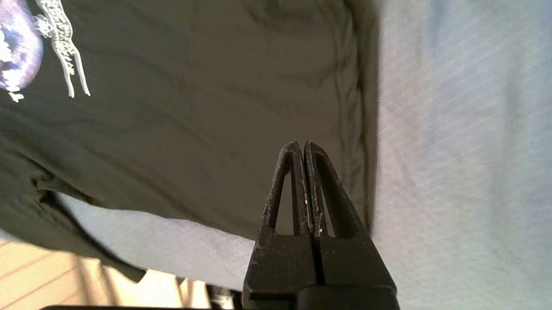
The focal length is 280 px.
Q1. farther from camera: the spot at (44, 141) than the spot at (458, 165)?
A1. Yes.

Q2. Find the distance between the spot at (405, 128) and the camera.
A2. 214 mm.

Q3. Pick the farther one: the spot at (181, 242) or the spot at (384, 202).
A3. The spot at (181, 242).

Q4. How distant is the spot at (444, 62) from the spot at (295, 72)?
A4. 109 mm.

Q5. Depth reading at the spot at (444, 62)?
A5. 195 mm.

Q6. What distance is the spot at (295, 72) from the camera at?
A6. 227 mm.

